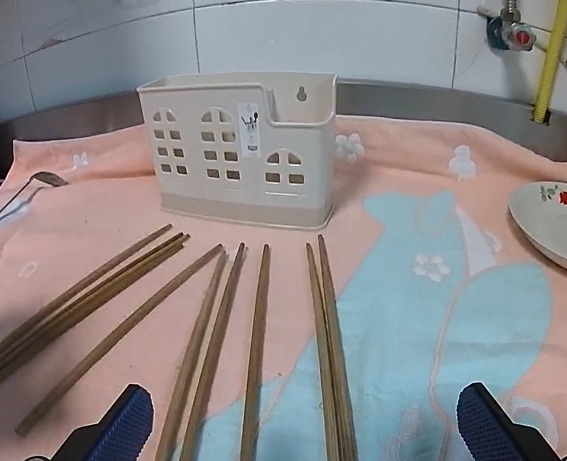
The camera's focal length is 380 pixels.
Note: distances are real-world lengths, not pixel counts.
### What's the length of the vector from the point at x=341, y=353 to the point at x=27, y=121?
about 641 mm

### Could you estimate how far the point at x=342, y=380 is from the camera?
about 221 mm

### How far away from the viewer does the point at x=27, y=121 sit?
about 541 mm

